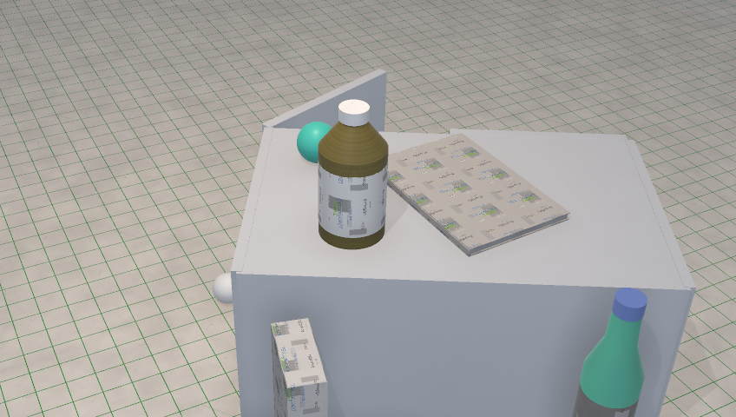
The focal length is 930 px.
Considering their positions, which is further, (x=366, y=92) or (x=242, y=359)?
(x=366, y=92)

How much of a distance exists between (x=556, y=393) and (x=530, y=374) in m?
0.041

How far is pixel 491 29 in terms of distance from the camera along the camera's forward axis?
1.956 m

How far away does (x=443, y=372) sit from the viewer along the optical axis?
0.985 m

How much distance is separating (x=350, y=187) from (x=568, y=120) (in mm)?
829

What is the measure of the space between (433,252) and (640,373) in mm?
234

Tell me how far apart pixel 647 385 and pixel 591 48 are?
1.052 metres

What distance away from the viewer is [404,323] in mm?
948

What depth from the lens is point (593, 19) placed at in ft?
6.617

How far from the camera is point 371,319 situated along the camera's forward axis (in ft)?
3.103

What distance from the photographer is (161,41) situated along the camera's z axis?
1867mm

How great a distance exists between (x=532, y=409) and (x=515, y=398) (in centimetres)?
2.6

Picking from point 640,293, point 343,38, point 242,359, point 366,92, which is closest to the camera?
point 640,293

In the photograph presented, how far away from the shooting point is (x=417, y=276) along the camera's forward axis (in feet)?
3.020

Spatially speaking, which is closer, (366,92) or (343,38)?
(366,92)

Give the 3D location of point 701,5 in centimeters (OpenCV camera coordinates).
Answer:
(75.0, -45.5, 209.9)

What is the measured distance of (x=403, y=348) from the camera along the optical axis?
38.09 inches

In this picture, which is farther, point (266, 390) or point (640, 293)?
point (266, 390)

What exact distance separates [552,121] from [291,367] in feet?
3.000

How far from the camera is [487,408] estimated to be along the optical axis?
1.014 meters

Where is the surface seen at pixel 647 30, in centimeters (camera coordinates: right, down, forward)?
(59.0, -37.5, 197.4)

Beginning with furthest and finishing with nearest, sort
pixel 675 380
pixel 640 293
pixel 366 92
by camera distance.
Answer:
pixel 366 92, pixel 675 380, pixel 640 293

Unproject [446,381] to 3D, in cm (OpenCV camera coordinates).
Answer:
(8.3, 18.4, 99.3)
